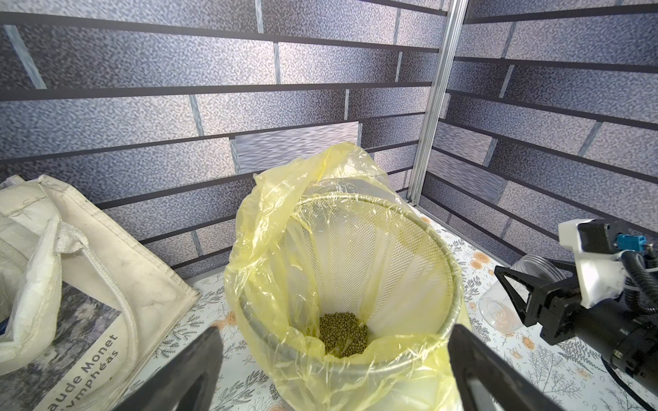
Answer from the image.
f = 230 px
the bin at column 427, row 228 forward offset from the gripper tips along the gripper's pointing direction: 7.4in.
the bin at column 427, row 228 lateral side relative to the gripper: Right.
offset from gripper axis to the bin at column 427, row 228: Right 4.8in, then down 2.8in.
